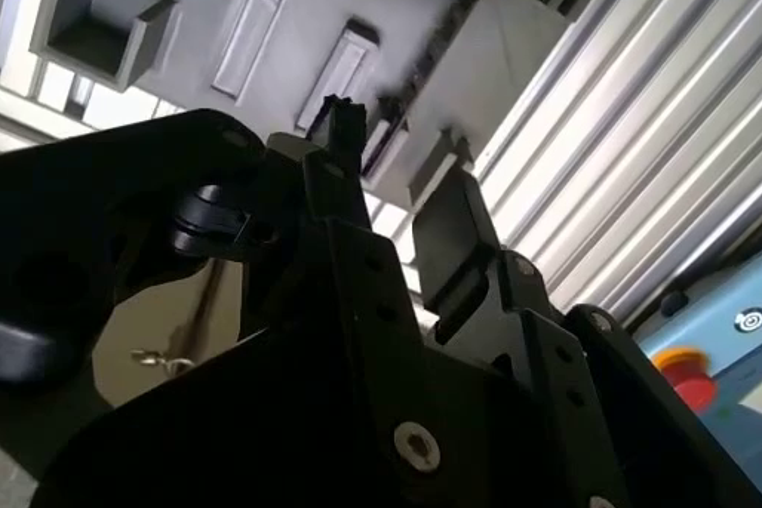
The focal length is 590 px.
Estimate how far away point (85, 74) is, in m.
0.233
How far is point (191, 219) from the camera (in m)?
0.097
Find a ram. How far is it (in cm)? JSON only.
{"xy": [444, 30], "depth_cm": 26.4}
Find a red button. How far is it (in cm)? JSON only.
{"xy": [693, 385], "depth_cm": 31.2}
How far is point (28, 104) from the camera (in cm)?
28.5
